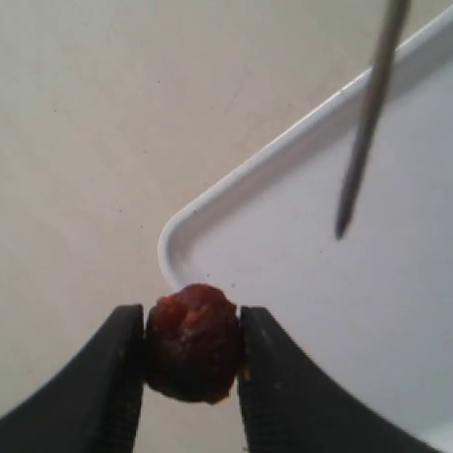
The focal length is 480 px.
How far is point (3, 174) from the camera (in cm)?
34.9
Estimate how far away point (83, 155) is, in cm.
31.9
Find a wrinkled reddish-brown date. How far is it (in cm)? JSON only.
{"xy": [195, 344], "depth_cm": 10.9}
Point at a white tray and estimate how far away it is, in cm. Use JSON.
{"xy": [394, 307], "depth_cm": 25.6}
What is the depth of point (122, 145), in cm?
30.5
